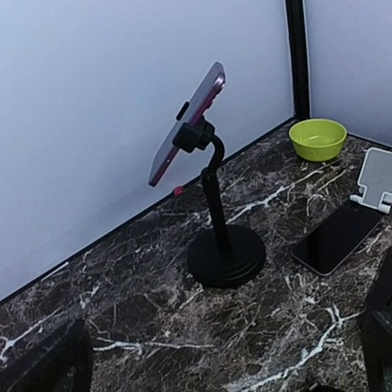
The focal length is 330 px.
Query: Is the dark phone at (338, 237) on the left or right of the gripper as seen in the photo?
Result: right
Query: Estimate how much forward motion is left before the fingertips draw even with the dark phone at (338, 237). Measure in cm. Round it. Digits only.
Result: 31
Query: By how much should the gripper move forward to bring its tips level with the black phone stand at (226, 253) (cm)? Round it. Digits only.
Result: 30
